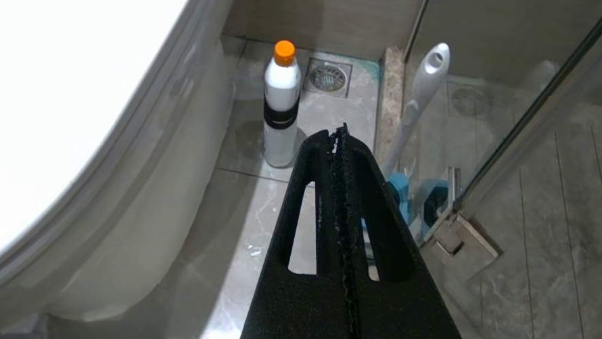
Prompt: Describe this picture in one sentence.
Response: A black gripper reaches down over a tiled bathroom floor, with a white bottle with an orange cap, a floor drain and a white-handled brush near a glass panel.

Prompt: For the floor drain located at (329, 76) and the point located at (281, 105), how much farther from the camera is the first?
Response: about 28.3cm

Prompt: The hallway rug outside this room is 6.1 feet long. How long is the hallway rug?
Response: The hallway rug is 6.1 feet long.

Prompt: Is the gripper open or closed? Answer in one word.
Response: Closed

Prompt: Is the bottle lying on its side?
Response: No, it's standing upright.

